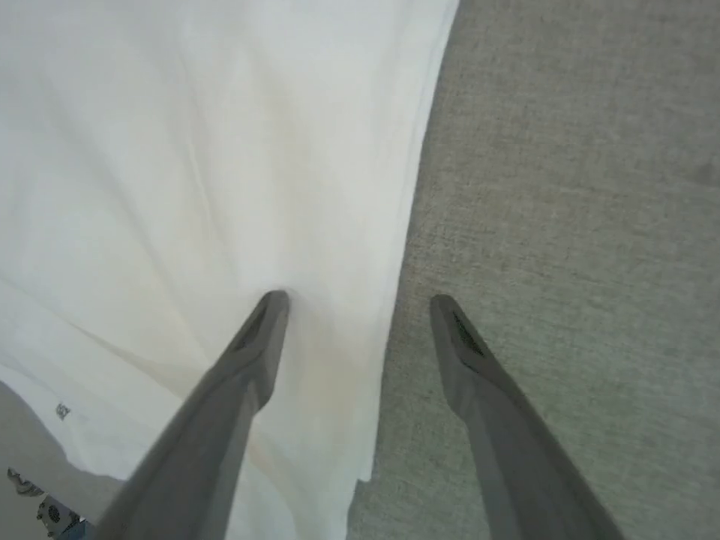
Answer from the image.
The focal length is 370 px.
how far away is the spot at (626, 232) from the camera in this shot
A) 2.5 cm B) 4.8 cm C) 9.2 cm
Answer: C
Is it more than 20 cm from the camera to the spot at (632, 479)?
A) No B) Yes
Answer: A
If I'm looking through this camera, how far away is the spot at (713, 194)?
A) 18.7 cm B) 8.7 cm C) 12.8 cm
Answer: B
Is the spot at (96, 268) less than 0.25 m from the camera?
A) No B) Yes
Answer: B
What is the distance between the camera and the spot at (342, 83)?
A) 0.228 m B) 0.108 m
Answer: B
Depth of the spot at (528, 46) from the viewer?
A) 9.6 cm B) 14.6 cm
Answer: A
